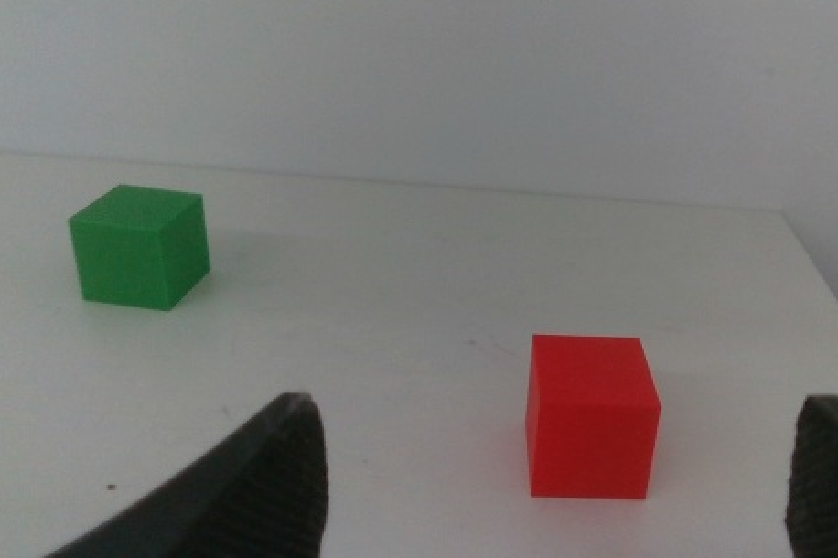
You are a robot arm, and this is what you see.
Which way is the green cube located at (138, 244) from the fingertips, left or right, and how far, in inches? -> Close to 8.6 inches left.
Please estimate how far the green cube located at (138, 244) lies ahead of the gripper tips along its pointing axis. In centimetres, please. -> 32.5 centimetres more.
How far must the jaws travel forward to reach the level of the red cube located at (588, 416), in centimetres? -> Roughly 19.4 centimetres ahead of the tips.
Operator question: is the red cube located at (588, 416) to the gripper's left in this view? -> no
